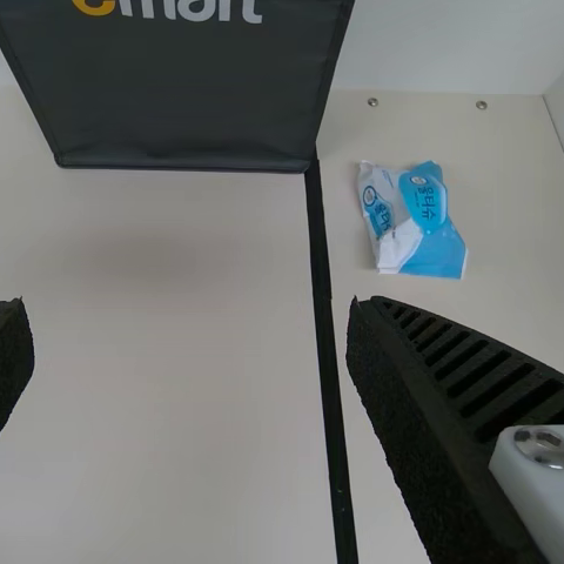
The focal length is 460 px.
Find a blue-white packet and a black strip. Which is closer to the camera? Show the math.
Blue-white packet: at (416, 240), depth ≈ 45.1 cm
Black strip: at (314, 202), depth ≈ 52.3 cm
Comparison: 45.1 < 52.3
Closer to the camera: blue-white packet
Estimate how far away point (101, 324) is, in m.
0.458
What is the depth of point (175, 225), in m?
0.508
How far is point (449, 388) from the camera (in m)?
0.079
